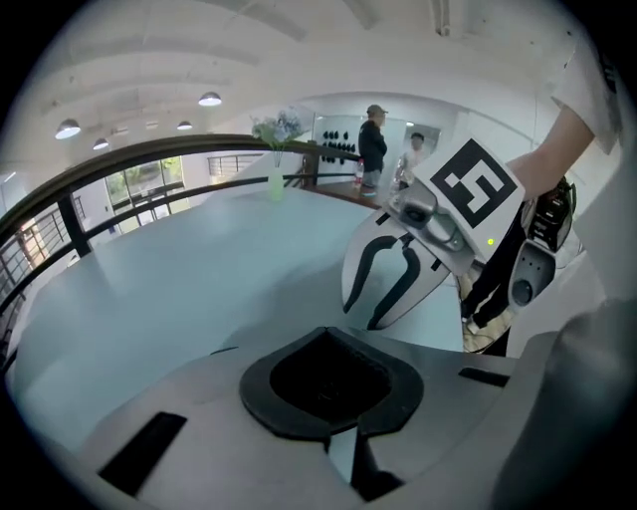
- Looking at this photo, what's the depth of point (197, 161)?
- Roughly 396.6 centimetres.
- Find the depth of point (227, 215).
- Somewhere near 39.3 centimetres.
- Between point (439, 185) and point (407, 146), how much farther out is the latter?
- The gap is 296.0 centimetres.
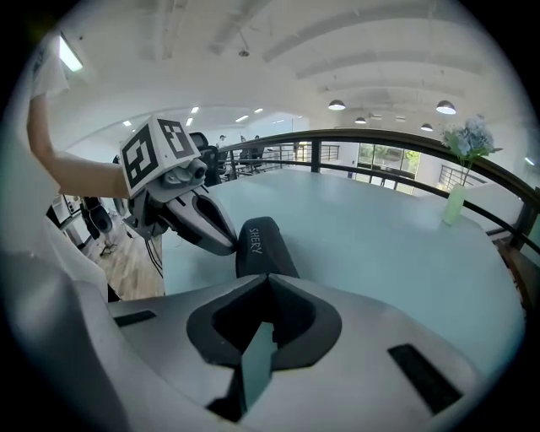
- Looking at this photo, what's the depth of point (380, 176)?
- Roughly 55.8 centimetres.
- Find the depth of point (248, 282).
- Somewhere near 9.1 centimetres.
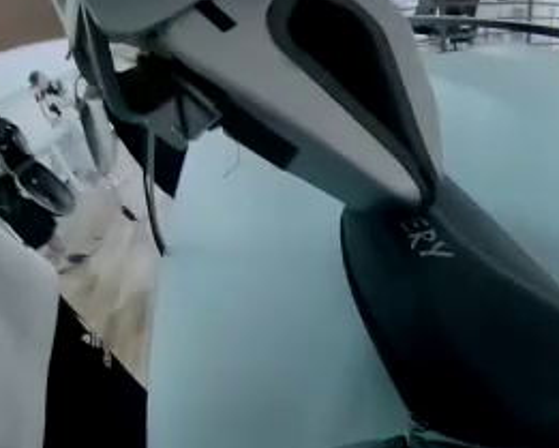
- Looking at this photo, what's the depth of point (266, 106)?
- Roughly 10.2 centimetres.
- Find the depth of point (429, 329).
- Somewhere near 9.9 centimetres.
